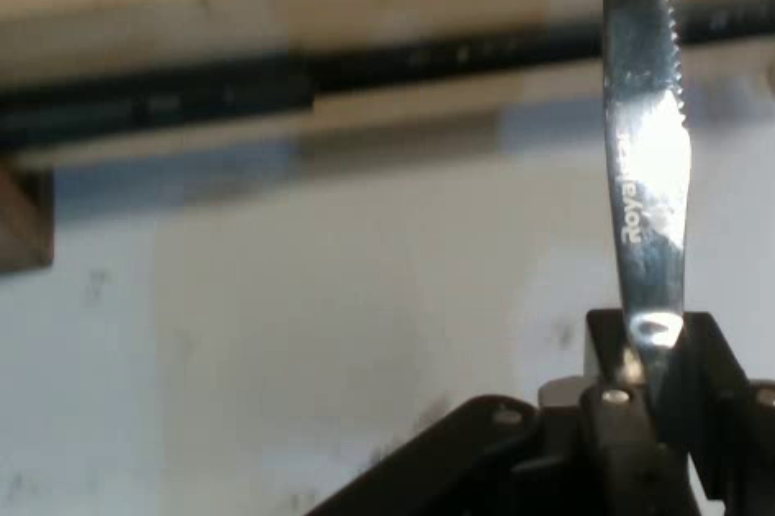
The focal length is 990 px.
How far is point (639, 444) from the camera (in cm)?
12.2
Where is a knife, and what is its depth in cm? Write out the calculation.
Pixel: (648, 141)
Opposite edges: (604, 121), (681, 115)
Size in pixels = √((681 - 604)² + (121 - 115)²) = 77 px
True size ≈ 1.4 cm
Distance = focal length · true size / size in pixels = 990 · 1.4 / 77 = 18.0 cm
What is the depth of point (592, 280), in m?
0.40
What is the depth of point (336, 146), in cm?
41.7
